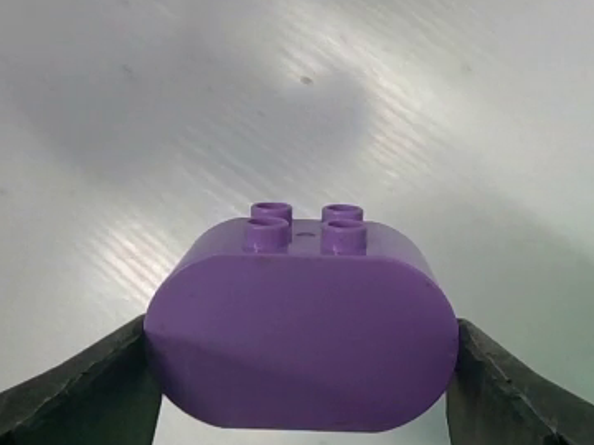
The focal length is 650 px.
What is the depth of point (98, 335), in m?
0.276
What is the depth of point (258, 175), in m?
0.267
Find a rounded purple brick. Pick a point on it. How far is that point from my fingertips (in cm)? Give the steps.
Where the fingertips would meet: at (303, 332), depth ≈ 14.9 cm
Rounded purple brick: at (301, 330), depth ≈ 12.5 cm
Forward = object depth - fingertip depth = 12.5 - 14.9 = -2.4 cm
Right of the fingertips ≈ 0.0 cm
Down from the fingertips ≈ -0.3 cm
Straight-line distance = sqrt(forward^2 + right^2 + down^2) = sqrt((-2.4)^2 + 0.0^2 + (-0.3)^2) = 2.4 cm
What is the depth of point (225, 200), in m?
0.270
